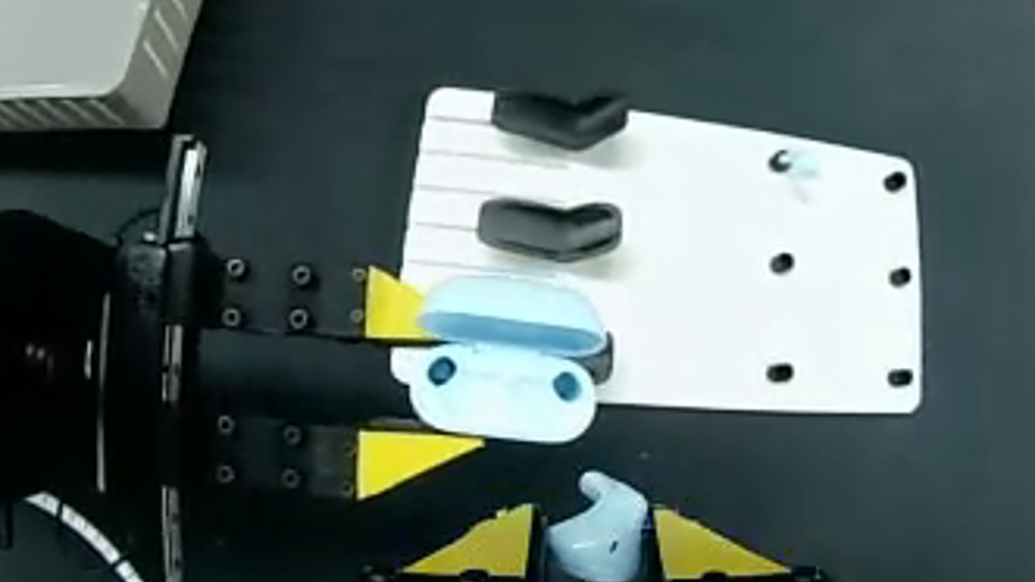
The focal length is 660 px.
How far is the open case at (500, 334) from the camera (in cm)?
17.4
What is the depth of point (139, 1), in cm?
25.6
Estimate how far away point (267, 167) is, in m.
0.330
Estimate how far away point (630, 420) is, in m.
0.334
